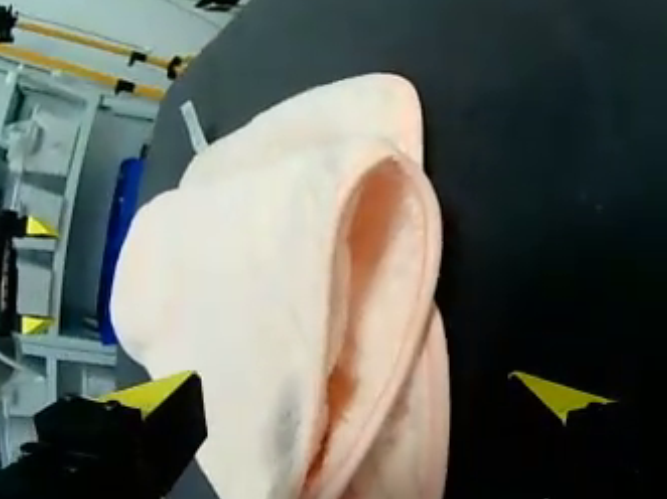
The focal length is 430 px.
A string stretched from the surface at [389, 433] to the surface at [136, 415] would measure 7.8 cm.
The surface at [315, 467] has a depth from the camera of 12.1 cm.
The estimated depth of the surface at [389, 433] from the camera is 12.4 cm.
